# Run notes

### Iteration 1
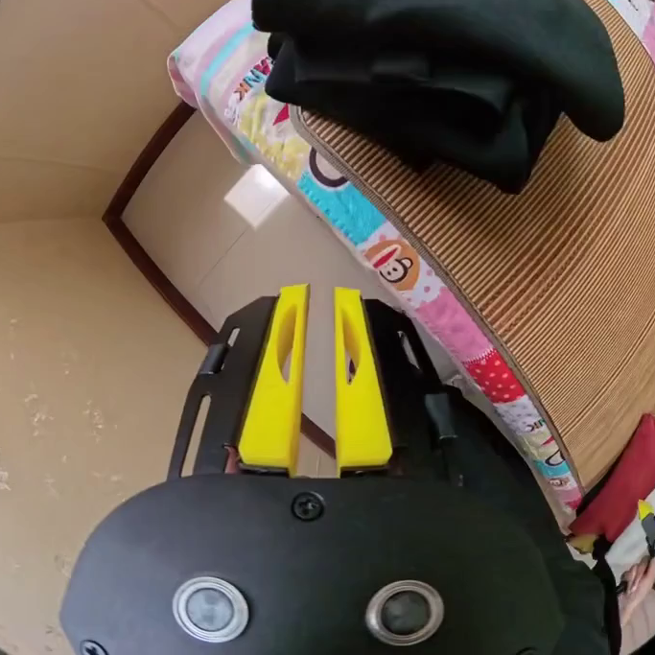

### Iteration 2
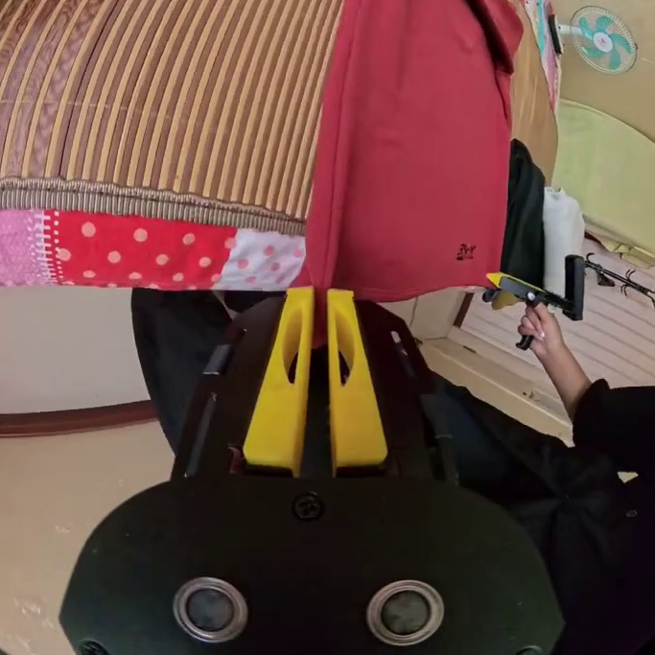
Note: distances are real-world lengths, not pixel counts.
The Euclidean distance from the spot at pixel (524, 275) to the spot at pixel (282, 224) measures 725 millimeters.
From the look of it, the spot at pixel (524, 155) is 398 millimeters from the camera.
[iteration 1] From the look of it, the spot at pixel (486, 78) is 98 millimeters from the camera.
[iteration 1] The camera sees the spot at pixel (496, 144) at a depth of 127 millimeters.
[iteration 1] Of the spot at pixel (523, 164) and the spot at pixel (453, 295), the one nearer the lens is the spot at pixel (523, 164).
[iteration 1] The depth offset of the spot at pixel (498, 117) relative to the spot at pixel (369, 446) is 44 millimeters.
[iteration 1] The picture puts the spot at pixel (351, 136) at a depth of 230 millimeters.
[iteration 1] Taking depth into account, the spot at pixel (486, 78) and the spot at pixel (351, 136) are 158 millimeters apart.
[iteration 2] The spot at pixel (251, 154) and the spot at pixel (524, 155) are 579 millimeters apart.
